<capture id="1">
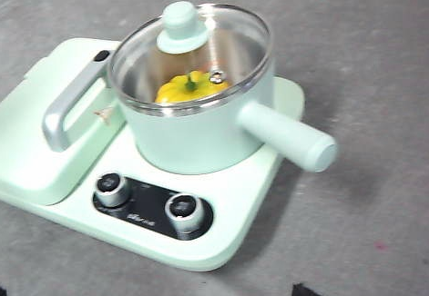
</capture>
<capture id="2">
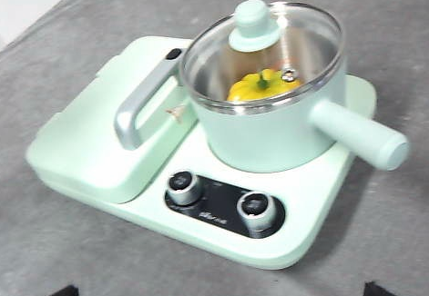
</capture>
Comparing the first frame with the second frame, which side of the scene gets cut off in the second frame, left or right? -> right
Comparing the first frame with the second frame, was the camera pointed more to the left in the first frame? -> no
